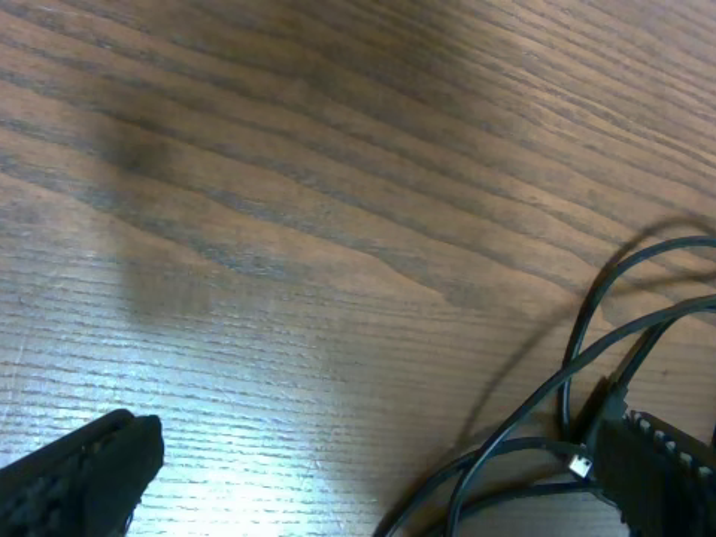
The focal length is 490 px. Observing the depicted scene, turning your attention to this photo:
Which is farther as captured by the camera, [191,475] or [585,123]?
[585,123]

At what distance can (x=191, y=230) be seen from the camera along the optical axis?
165mm

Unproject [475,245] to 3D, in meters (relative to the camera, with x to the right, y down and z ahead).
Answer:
(0.048, -0.009, 0.195)

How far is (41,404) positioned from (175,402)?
4.0 cm

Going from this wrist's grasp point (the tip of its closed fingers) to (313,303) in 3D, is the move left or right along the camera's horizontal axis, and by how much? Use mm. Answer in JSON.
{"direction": "left", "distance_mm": 20}

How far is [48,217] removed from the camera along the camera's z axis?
154 mm

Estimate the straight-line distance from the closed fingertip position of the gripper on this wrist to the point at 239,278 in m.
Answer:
0.094

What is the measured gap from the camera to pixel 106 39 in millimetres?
153

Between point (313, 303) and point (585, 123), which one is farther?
point (585, 123)

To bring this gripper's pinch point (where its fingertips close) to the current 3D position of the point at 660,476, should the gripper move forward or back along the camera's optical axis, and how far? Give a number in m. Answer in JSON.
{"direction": "back", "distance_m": 0.017}

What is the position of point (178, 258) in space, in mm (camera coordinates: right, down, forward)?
(-60, -3, 165)

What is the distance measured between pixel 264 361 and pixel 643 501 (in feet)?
0.415

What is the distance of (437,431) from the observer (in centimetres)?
20.0

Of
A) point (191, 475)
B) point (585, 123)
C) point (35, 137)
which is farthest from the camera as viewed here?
point (585, 123)

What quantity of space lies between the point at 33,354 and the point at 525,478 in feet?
0.655

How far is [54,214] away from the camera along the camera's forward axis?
0.154 metres

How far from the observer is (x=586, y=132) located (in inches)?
8.04

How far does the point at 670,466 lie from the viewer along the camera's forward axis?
0.076m

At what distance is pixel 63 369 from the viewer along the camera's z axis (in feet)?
0.523

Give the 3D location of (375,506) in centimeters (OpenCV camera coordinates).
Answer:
(0.7, 9.7, 19.6)

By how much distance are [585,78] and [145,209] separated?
0.598ft

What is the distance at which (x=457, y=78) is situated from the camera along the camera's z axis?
185mm

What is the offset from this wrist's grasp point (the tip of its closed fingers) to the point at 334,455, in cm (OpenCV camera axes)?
(-1.3, 3.9, 9.4)

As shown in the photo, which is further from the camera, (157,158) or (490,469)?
(490,469)

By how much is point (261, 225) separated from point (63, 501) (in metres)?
0.110

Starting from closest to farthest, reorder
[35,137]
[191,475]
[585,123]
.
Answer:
[35,137] → [191,475] → [585,123]

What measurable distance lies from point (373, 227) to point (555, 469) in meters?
0.143
